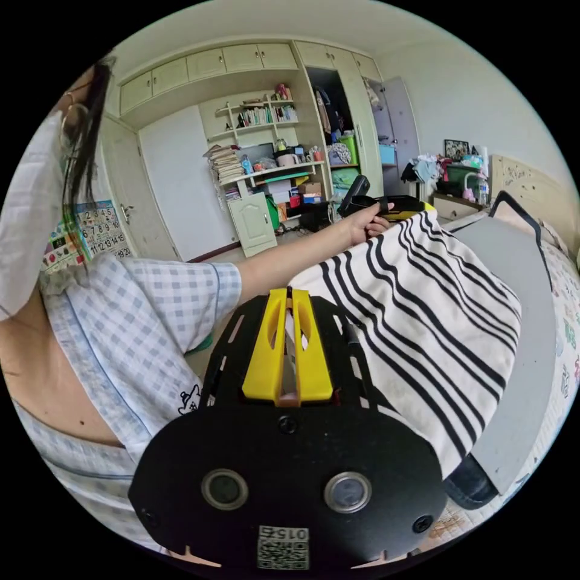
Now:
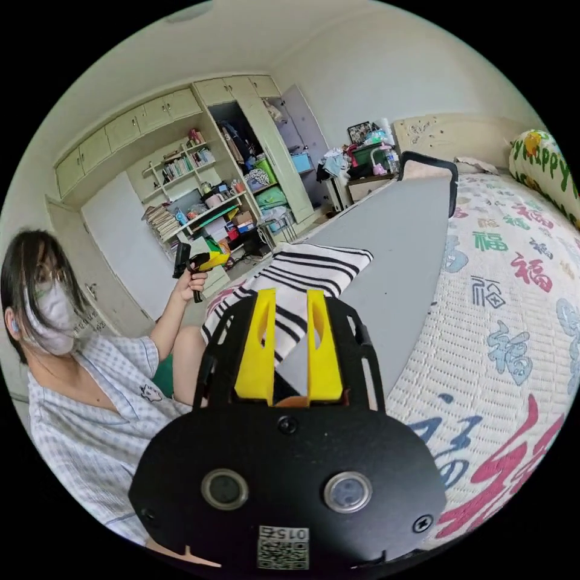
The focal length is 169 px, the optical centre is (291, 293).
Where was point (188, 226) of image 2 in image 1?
[252, 177]
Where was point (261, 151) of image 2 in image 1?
[350, 128]
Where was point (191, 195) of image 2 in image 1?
[264, 147]
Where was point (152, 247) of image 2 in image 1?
[206, 187]
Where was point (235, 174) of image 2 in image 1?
[317, 141]
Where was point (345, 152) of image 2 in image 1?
[439, 162]
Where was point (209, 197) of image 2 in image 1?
[283, 155]
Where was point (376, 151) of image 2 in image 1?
[471, 176]
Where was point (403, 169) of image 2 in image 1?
[497, 207]
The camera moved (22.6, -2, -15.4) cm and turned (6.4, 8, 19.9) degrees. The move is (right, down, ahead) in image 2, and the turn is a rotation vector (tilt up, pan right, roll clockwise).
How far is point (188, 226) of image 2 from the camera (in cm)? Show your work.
In image 1: (252, 177)
Lens distortion: too large to triangulate
Depth by eye ≈ 169.9 cm
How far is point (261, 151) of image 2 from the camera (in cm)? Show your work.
In image 1: (350, 128)
Lens distortion: too large to triangulate
Depth by eye ≈ 190.2 cm
